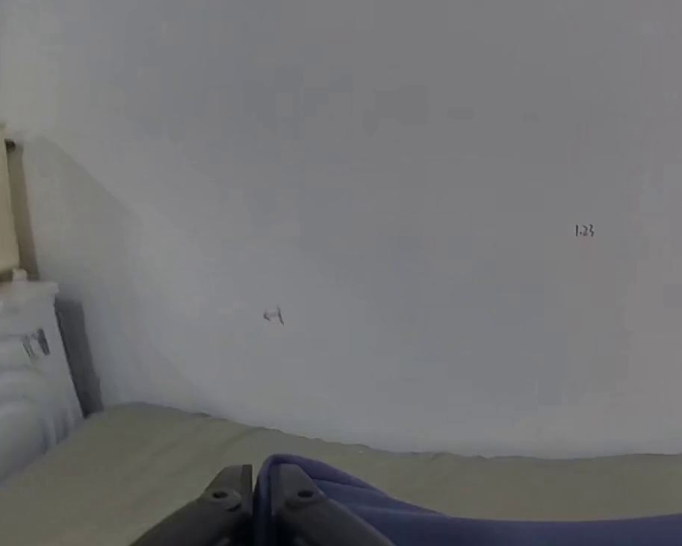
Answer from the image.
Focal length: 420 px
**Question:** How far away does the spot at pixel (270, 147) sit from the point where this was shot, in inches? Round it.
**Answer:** 33 in or so.

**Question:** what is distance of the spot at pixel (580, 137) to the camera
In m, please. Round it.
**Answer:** Its depth is about 0.69 m.

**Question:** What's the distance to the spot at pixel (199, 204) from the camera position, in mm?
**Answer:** Maybe 898 mm.

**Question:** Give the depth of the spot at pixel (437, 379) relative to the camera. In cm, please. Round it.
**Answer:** 86 cm, roughly.

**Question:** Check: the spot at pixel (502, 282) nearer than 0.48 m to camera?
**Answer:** No.

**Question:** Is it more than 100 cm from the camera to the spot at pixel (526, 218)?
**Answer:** No.

